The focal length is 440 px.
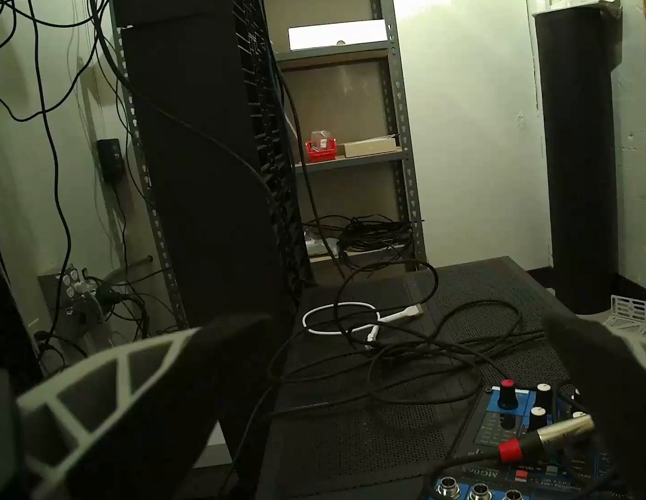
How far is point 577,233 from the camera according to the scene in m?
1.615

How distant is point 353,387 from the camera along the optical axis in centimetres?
42.4

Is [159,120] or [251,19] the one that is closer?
[159,120]

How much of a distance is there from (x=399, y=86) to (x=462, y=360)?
4.181ft

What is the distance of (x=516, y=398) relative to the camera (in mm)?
303

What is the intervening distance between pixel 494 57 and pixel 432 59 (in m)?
0.273

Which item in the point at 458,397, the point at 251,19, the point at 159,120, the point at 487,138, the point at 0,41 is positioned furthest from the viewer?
the point at 487,138

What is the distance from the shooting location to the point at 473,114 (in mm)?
1754

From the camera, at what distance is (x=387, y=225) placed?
1.759 metres

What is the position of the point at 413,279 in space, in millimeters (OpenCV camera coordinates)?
(132, 47, 653)

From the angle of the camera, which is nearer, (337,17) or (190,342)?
(190,342)

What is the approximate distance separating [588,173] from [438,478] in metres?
1.660

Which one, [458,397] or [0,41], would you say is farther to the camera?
[0,41]

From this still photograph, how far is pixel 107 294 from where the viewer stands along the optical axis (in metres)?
1.547

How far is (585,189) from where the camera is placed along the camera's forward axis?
155.1 cm

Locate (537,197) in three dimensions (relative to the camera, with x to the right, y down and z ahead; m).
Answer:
(0.953, -0.226, 1.846)

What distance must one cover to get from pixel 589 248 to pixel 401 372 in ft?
5.061

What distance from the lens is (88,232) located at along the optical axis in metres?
1.641

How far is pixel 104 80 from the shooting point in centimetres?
178.1

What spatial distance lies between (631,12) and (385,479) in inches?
67.86

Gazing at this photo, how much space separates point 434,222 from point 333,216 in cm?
44.5

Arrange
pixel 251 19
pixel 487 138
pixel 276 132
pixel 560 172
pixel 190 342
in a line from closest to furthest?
pixel 190 342
pixel 251 19
pixel 276 132
pixel 560 172
pixel 487 138

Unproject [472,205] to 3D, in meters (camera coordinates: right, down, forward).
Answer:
(0.648, -0.190, 1.864)
